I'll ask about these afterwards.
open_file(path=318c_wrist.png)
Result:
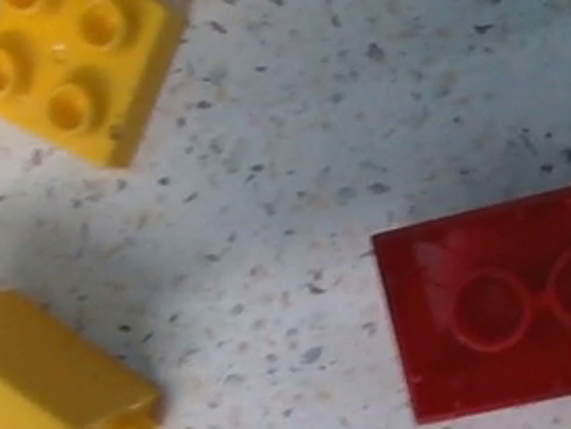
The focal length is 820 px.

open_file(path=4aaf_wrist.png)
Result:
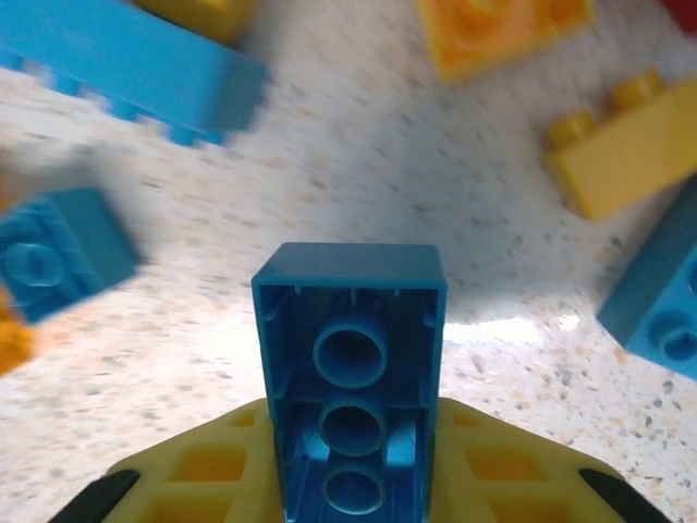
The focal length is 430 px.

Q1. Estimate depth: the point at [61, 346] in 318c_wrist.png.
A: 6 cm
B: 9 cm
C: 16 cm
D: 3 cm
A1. C

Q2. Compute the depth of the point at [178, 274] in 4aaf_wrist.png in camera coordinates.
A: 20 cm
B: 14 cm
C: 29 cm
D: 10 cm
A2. B

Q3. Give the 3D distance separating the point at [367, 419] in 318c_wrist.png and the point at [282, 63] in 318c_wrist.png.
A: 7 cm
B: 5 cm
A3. A

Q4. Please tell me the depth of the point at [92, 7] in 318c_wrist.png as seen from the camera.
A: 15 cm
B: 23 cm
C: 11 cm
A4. A

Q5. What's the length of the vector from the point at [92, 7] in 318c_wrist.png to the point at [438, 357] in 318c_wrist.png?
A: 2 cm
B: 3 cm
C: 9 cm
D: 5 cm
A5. C

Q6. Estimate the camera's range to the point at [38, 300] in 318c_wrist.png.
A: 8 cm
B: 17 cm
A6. B

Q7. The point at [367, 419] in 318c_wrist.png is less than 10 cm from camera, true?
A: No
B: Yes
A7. A

